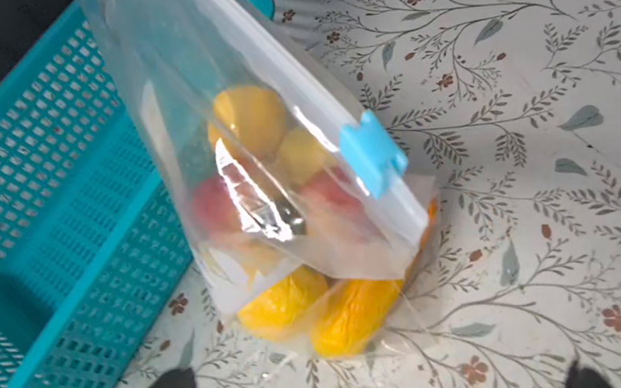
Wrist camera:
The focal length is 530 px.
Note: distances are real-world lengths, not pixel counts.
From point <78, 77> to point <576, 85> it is 48.1 cm.
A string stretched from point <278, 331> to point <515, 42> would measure 28.7 cm.
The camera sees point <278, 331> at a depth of 32.9 cm.
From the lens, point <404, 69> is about 46.2 cm away.
